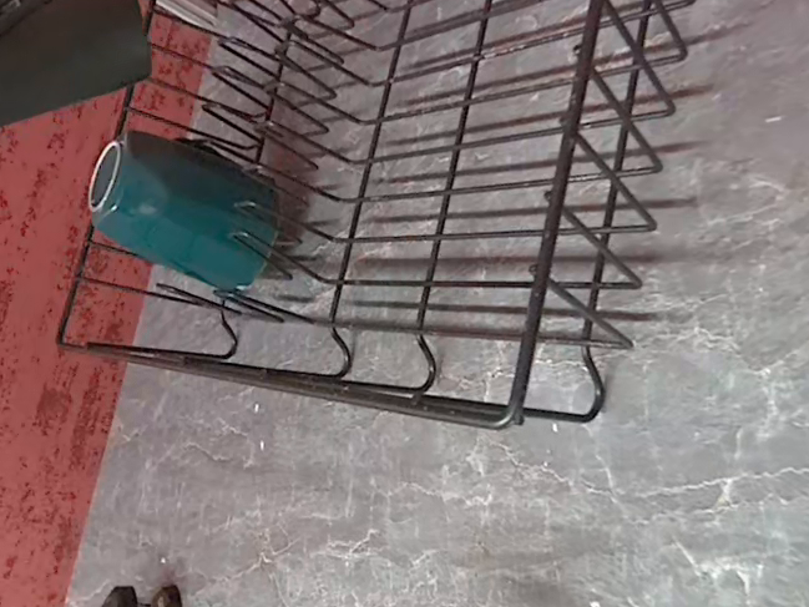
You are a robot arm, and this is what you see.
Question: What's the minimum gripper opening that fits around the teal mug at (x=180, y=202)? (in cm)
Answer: Probably around 7.9 centimeters.

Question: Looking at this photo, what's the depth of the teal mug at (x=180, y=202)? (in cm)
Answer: Approximately 55.3 centimeters.

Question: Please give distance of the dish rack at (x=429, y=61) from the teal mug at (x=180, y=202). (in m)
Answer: Approximately 0.186 meters.

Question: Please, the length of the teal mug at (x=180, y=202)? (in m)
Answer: Approximately 0.124 meters.

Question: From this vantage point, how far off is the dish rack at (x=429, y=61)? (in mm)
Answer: 556 millimeters.

